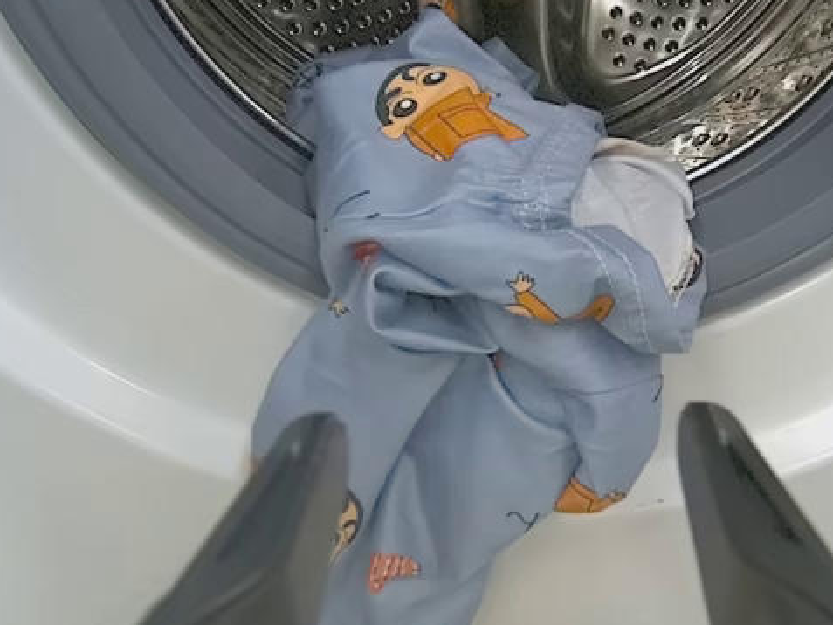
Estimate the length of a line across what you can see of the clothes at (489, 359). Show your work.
Physical size ≈ 11.6 cm
Opposite edges: (296, 338), (662, 378)
Size in the image = √((662 - 296)² + (378 - 338)²) = 368 px
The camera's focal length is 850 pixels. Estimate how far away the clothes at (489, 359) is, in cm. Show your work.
Distance = focal length · physical size / size in the image = 850 · 11.6 / 368 = 26.8 cm
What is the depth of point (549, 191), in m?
0.26
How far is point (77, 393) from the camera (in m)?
0.30
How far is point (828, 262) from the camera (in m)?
0.32
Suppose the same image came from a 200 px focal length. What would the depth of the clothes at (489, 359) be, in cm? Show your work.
Distance = focal length · physical size / size in the image = 200 · 11.6 / 368 = 6.3 cm
